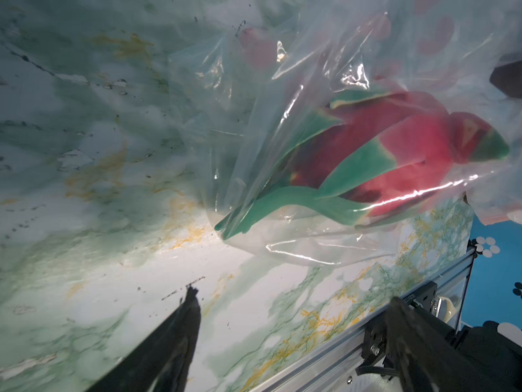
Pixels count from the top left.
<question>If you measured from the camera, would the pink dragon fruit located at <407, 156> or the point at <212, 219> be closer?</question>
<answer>The pink dragon fruit located at <407, 156>.</answer>
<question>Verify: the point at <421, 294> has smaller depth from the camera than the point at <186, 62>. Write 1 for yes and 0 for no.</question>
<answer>0</answer>
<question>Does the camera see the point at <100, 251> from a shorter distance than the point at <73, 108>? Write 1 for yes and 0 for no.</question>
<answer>0</answer>
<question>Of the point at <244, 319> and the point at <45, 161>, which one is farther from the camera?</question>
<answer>The point at <244, 319>.</answer>
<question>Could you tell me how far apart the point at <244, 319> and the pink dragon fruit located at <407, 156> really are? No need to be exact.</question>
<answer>About 17 cm.</answer>
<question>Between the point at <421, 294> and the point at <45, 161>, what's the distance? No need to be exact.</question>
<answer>About 48 cm.</answer>
